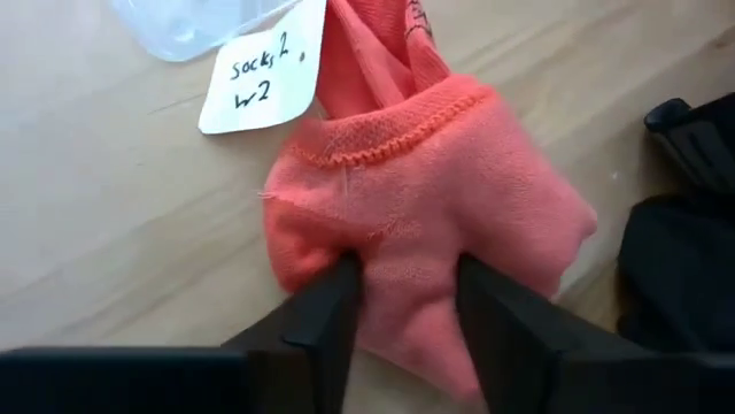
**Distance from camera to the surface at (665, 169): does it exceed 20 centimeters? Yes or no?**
no

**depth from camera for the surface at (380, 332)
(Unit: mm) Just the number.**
99

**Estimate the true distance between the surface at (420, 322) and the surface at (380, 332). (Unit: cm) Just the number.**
1.1

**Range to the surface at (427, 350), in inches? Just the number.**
3.8

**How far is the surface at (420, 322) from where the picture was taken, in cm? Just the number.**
9.6

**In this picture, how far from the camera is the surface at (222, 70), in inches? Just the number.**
4.7

